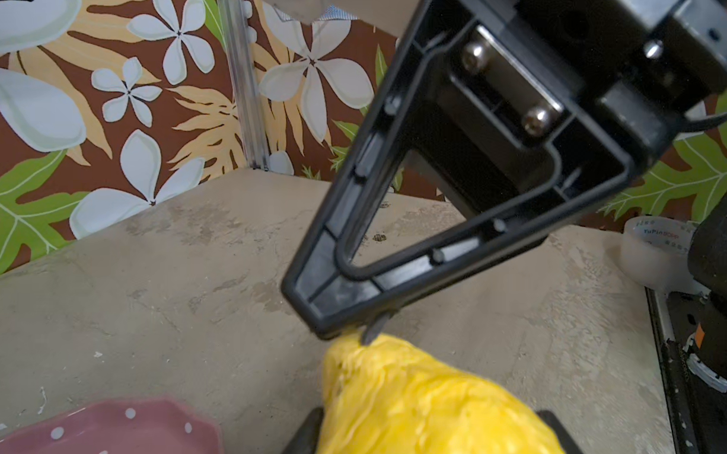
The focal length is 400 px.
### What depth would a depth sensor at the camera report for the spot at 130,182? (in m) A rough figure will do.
About 0.69 metres from the camera.

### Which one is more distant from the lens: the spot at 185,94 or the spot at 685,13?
The farther one is the spot at 185,94.

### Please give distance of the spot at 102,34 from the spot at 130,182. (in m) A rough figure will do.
Estimated: 0.20 metres.

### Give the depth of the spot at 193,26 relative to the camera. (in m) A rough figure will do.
0.73 metres from the camera.

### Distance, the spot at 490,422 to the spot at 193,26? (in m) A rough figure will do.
Somewhere around 0.81 metres.

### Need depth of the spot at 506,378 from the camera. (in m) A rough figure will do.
Roughly 0.33 metres from the viewpoint.

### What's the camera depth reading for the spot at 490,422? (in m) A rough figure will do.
I'd say 0.07 metres.

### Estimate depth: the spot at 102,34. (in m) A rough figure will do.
I'd say 0.62 metres.

